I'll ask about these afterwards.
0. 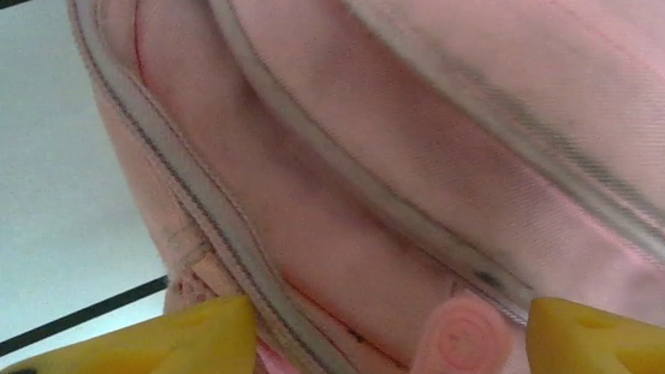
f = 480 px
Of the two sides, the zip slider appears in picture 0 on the right.
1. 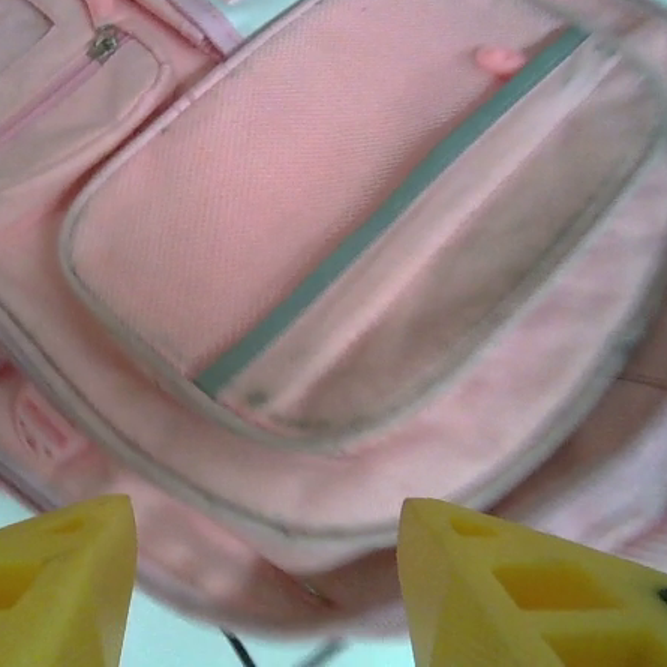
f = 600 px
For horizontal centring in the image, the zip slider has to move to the right.
